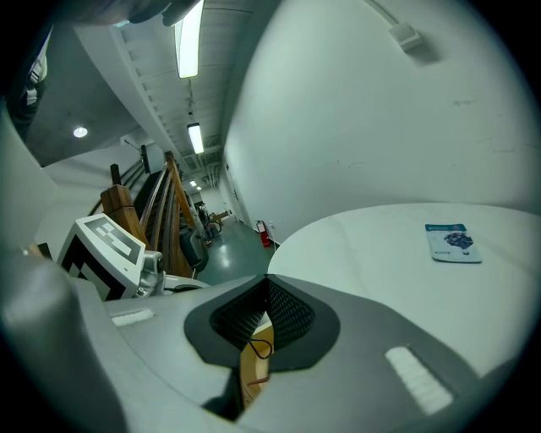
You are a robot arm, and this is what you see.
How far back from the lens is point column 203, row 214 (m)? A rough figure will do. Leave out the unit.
3.44
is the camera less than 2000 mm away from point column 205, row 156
no
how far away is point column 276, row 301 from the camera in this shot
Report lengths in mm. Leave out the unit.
87
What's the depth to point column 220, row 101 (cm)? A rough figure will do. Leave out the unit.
162
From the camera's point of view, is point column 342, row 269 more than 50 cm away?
no
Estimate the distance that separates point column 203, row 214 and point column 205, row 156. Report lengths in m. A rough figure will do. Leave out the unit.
1.67
